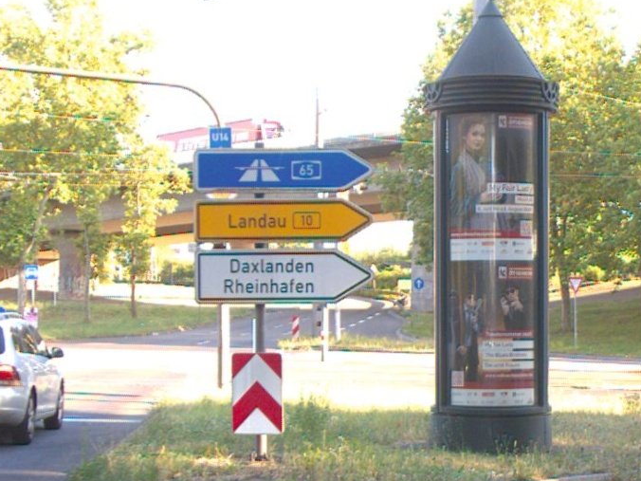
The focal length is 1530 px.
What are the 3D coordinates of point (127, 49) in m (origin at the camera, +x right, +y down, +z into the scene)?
(-9.72, -9.14, 78.94)

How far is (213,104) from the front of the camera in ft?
91.4

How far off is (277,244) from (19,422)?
16.1 feet

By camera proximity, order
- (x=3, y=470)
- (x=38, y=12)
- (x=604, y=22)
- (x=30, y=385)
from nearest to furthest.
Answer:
(x=3, y=470), (x=30, y=385), (x=604, y=22), (x=38, y=12)

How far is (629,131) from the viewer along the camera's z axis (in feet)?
212

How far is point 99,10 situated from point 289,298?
67.2 m

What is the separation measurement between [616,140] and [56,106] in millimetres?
28909

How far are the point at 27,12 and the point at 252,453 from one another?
6926cm

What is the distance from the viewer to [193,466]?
45.2 ft

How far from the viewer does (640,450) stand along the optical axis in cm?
1887

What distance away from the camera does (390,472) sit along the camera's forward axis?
46.4 ft

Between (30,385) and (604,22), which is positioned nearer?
(30,385)

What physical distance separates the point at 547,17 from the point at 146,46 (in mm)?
20753

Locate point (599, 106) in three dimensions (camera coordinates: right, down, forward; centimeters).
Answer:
(1233, -563, 6743)

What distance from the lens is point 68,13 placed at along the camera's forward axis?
77.8 meters

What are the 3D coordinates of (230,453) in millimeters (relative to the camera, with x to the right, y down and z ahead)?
(-880, 2006, 15118)

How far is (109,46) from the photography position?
7831 centimetres

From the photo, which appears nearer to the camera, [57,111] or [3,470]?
[3,470]

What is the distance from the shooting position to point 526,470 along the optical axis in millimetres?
16436

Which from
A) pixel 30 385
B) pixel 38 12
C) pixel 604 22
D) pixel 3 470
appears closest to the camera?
pixel 3 470

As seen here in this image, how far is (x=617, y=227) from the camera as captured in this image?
62.9 m

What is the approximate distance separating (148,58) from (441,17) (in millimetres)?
18008

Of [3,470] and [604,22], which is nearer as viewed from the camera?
[3,470]
